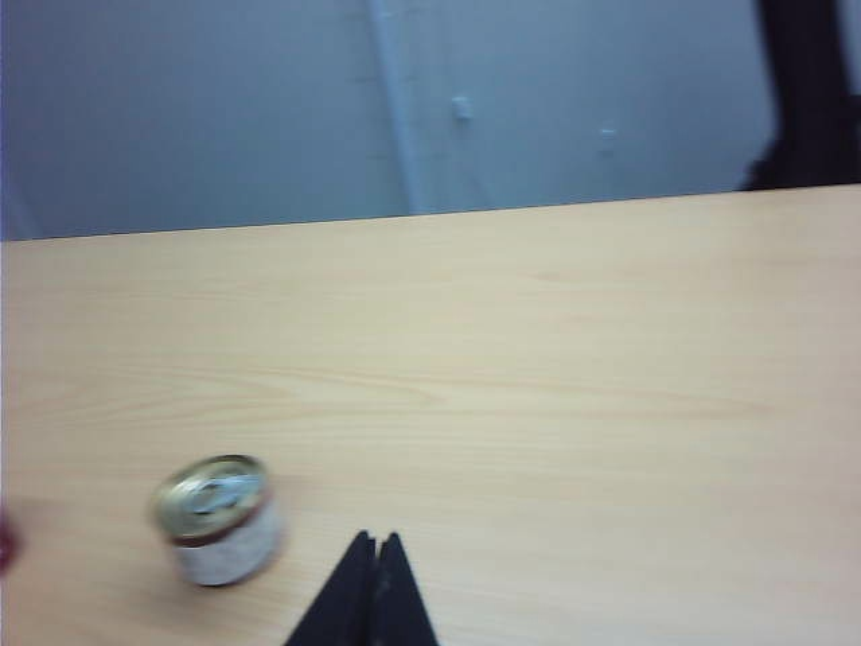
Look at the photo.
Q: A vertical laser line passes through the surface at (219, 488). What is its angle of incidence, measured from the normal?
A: 1°
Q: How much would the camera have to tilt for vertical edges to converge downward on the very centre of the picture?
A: 63°
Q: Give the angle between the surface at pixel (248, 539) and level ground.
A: 89°
